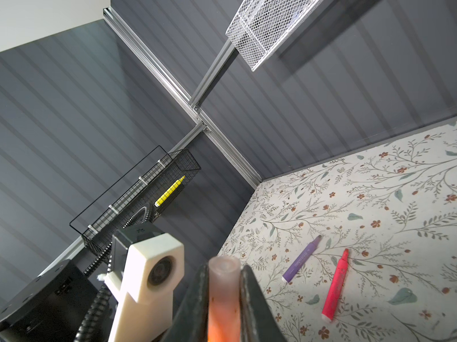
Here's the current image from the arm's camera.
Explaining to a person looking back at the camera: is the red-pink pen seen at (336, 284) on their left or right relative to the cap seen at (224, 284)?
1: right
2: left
2: left
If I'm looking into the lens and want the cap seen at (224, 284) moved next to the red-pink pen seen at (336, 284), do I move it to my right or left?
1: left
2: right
1: left
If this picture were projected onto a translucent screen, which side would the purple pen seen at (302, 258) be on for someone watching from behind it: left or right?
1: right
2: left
2: left
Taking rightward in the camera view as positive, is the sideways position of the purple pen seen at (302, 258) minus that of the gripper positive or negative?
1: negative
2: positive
2: positive
